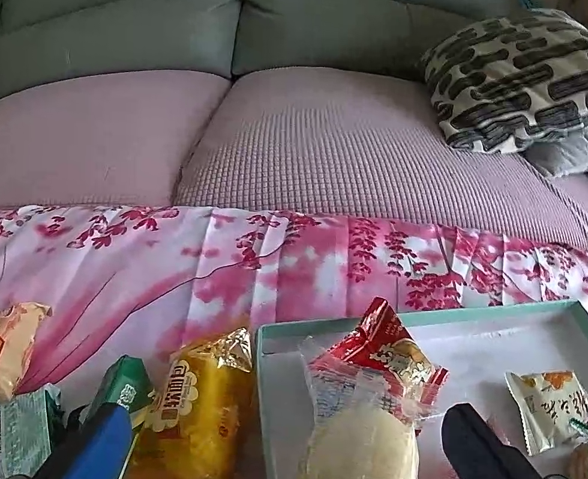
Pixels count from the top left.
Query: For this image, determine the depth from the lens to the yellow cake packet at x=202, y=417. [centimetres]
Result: 15.4 cm.
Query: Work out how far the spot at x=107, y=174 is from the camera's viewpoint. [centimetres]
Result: 42.5 cm.
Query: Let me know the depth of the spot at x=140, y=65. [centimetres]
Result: 76.5 cm.
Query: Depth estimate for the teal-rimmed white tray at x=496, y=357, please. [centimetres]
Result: 24.1 cm.
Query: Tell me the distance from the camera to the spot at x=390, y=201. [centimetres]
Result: 39.0 cm.
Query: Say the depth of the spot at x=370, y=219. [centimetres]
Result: 35.6 cm.
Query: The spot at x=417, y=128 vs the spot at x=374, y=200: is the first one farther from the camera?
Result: Yes.
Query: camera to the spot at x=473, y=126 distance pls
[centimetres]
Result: 47.2 cm.
